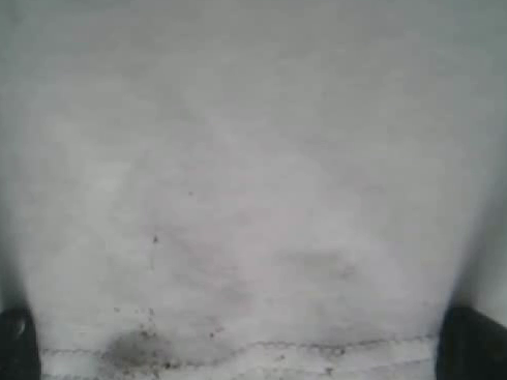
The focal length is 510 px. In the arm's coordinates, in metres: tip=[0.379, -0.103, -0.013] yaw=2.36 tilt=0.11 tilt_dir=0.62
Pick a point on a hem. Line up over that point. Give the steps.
Hem: pixel (238, 352)
Going straight down, the gripper lands at: (243, 347)
Error right in the image ≈ -0.001 m
Error up in the image ≈ -0.001 m
Image right, in the arm's axes = (cos(yaw), sin(yaw)) = (cos(2.36), sin(2.36)) = (-0.710, 0.704)
Image up, in the arm's axes = (-sin(yaw), cos(yaw)) = (-0.704, -0.710)
Move = error right × image right + error up × image up = -0.001 × (-0.710, 0.704) + (-0.001) × (-0.704, -0.710) = (0.001, 0.000) m
New position = tip + move = (0.379, -0.103) + (0.001, 0.000) = (0.380, -0.103) m
Length of the move = √(0.001² + 0.000²) = 0.001 m
Lined up to begin with (within 0.02 m)? 0.001 < 0.02, so yes
